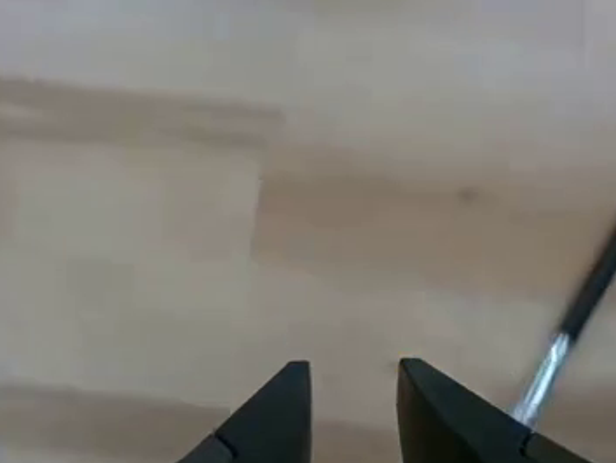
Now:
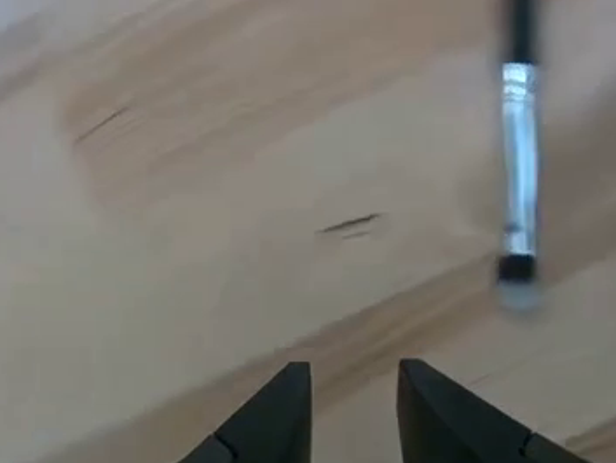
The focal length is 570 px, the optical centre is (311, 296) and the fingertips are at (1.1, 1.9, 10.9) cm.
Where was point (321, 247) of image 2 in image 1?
[377, 372]
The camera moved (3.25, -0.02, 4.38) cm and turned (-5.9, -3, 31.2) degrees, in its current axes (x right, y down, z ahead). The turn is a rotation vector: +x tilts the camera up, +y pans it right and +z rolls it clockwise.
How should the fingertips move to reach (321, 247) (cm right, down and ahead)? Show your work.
Same point in image 1: (377, 372)
Lens distortion: small
Without the rotation = (377, 372) rotated by (5.9, 3, -31.2) degrees = (420, 263)
Parallax in x = 420 - 321 = 99 px
Pixels from centre = 420 - 311 = 109 px
Depth = (focal length × move right - pixels from centre × move ahead) / parallax = (570 × 3.25 - 109 × 4.38) / 99 = (1852.5 - 477.42) / 99 = 1375.08 / 99 = 13.9 cm
Right of the camera = (x - centre x) × depth / focal length = (321 - 311) × 13.9 / 570 = 0.2 cm
Down from the camera = (y - centre y) × depth / focal length = (247 - 296) × 13.9 / 570 = -1.2 cm
From the fingertips = (right, down, depth) - fingertips = (0.2, -1.2, 13.9) - (1.1, 1.9, 10.9) = (-0.9, -3.1, 3.0) cm
Between the fingers? no
